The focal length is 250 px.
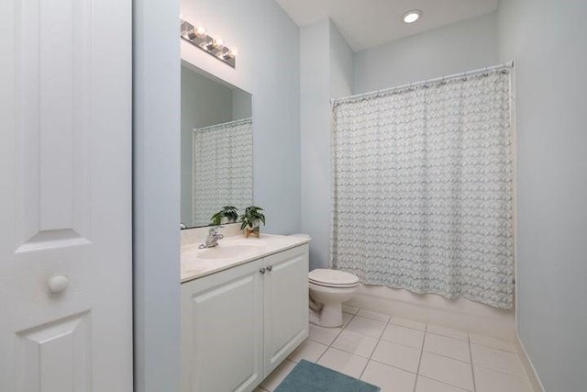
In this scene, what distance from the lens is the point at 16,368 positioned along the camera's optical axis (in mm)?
564

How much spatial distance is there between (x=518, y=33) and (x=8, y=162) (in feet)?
8.73

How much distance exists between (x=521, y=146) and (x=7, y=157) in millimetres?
2479

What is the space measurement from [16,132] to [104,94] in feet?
0.69

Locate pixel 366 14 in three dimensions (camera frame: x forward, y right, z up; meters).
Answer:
(2.45, 0.71, 1.76)

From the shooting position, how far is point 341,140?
2531mm

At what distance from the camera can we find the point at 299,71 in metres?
2.67

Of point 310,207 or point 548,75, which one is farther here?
point 310,207

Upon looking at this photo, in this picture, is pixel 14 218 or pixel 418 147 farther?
pixel 418 147

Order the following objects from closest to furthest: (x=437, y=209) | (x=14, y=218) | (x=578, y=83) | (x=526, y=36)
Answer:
(x=14, y=218)
(x=578, y=83)
(x=526, y=36)
(x=437, y=209)

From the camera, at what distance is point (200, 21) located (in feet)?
5.32

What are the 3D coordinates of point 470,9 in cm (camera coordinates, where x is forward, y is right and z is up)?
(241, 169, 177)

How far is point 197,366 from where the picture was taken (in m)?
1.02

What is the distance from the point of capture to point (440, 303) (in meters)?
2.13

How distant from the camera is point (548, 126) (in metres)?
1.28

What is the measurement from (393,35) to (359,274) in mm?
2592

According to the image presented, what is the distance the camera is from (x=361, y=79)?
3090mm

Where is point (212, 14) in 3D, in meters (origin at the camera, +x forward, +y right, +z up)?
(1.71, -0.55, 1.23)

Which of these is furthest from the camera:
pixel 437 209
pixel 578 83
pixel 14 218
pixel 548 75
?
pixel 437 209

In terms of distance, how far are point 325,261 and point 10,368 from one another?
87.5 inches

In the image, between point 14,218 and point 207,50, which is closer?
point 14,218

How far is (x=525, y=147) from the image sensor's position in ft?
5.39

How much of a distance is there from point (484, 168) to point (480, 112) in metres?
0.44
